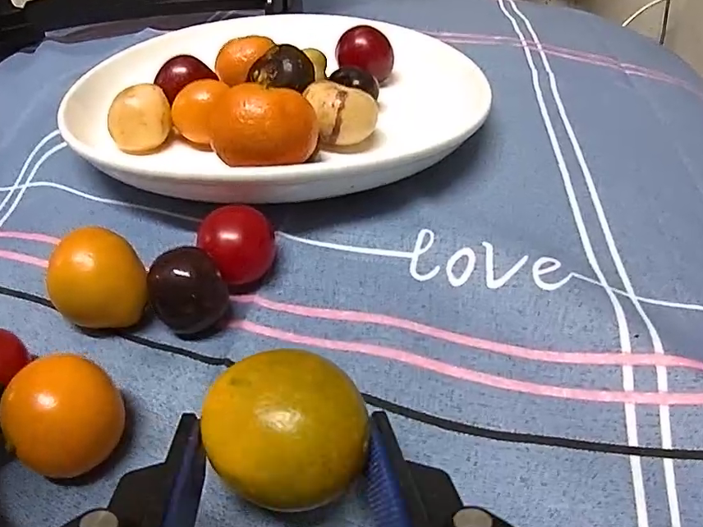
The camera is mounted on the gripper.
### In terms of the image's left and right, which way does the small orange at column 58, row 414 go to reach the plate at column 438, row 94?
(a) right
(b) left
a

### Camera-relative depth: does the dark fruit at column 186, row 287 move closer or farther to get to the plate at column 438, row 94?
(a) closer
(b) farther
b

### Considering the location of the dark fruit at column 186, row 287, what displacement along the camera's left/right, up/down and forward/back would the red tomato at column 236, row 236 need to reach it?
Left 0.016 m; down 0.020 m; back 0.015 m.

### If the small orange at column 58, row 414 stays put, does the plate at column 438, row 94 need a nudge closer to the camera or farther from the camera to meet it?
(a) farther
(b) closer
b

